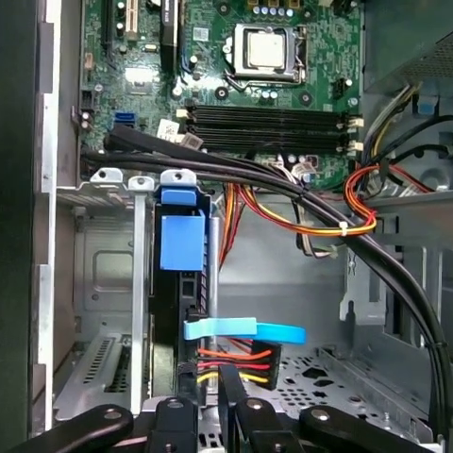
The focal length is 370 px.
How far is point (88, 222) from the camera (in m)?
0.328
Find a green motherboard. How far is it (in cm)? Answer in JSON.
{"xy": [126, 80], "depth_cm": 31.7}
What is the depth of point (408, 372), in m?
0.263
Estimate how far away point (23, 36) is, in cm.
15.8
